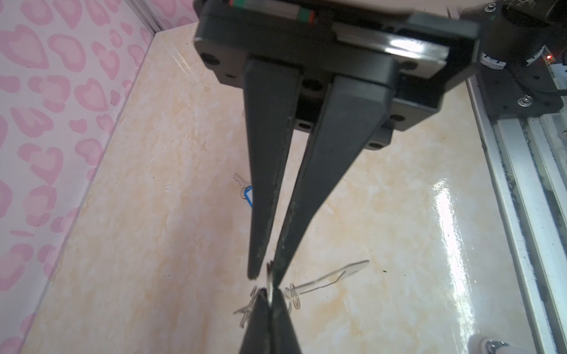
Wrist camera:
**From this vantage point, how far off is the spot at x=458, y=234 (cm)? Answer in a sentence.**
From where the picture was taken, the spot at x=458, y=234 is about 28.2 cm away.

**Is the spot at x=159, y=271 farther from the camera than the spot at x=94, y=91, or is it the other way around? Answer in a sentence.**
Checking the spot at x=159, y=271 against the spot at x=94, y=91, the farther from the camera turns out to be the spot at x=94, y=91.

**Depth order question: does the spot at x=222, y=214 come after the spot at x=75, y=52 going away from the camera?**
nope

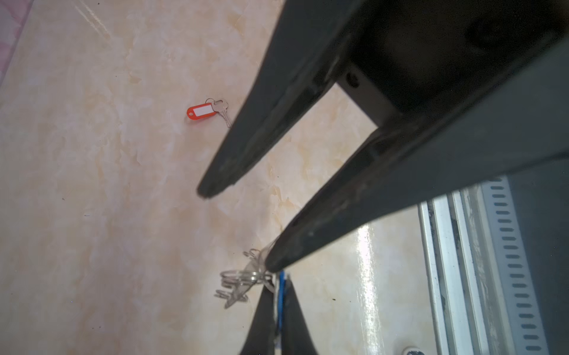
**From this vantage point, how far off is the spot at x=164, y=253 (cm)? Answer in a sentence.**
From where the picture was taken, the spot at x=164, y=253 is about 28.4 cm away.

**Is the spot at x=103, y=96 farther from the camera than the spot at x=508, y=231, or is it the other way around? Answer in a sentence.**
Checking the spot at x=103, y=96 against the spot at x=508, y=231, the farther from the camera turns out to be the spot at x=103, y=96.

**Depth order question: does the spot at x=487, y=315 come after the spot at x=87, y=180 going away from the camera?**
nope

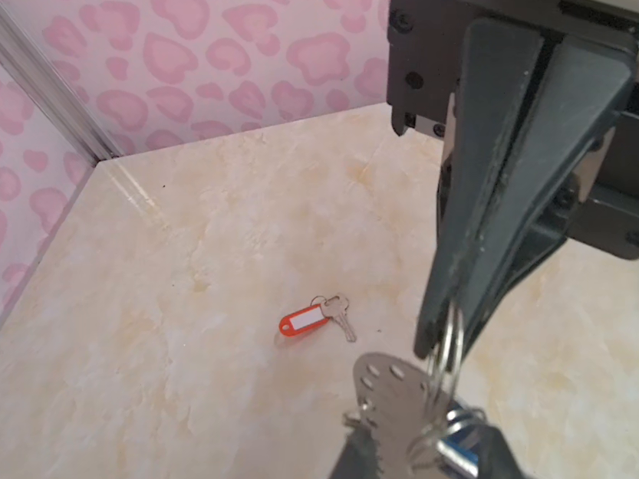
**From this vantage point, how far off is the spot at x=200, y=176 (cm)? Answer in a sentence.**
From where the picture was taken, the spot at x=200, y=176 is about 71.8 cm away.

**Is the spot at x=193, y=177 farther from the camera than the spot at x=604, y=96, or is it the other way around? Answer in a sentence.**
Checking the spot at x=193, y=177 against the spot at x=604, y=96, the farther from the camera turns out to be the spot at x=193, y=177.

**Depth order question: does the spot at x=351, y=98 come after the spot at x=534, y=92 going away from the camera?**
yep

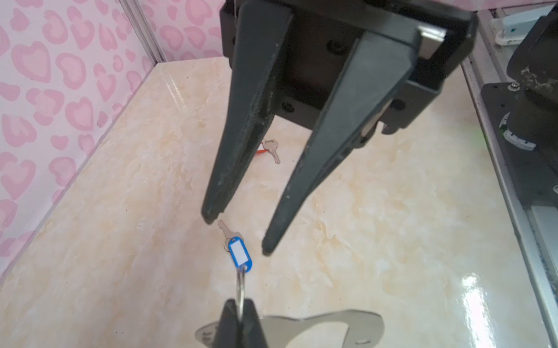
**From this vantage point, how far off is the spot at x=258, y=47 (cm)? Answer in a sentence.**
From where the picture was taken, the spot at x=258, y=47 is about 10.0 cm away.

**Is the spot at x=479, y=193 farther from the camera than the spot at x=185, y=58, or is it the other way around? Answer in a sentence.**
Checking the spot at x=479, y=193 against the spot at x=185, y=58, the farther from the camera turns out to be the spot at x=185, y=58.

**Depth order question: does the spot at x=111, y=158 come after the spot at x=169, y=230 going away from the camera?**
yep

